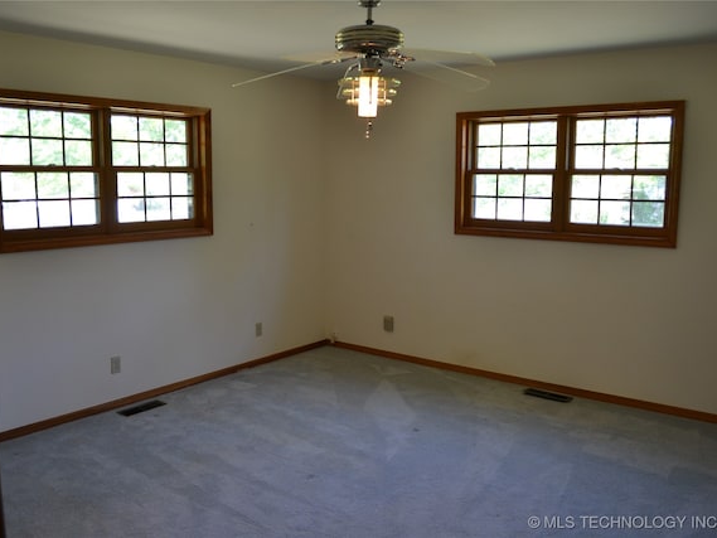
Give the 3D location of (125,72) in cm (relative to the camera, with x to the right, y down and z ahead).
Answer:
(-162, -137, 439)

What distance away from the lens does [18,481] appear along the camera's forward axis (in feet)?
11.1

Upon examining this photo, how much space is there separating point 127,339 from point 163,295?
42cm

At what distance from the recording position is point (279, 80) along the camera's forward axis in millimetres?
5473

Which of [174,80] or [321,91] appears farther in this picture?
[321,91]

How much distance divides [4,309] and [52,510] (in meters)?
1.41

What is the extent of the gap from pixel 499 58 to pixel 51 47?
3.06m

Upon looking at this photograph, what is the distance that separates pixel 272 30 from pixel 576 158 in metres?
2.46

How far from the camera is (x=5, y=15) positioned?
341 centimetres

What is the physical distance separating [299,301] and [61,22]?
3.16 meters

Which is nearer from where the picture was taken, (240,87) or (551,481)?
(551,481)

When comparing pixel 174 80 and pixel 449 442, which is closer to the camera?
pixel 449 442

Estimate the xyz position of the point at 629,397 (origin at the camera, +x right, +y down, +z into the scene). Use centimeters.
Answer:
(197, 93, 461)

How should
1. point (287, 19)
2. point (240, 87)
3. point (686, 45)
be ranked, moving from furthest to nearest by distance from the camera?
point (240, 87) → point (686, 45) → point (287, 19)

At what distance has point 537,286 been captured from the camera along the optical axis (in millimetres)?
4964

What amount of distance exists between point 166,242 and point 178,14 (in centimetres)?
189

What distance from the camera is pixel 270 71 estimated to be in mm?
5215

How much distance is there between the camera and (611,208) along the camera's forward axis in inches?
183

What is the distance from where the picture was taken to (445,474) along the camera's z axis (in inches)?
139

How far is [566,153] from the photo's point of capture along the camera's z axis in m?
4.78

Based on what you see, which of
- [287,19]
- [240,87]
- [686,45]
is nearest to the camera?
[287,19]

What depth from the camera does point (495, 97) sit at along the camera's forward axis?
4974mm

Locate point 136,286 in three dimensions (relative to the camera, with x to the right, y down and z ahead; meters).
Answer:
(-1.62, 0.13, 4.62)
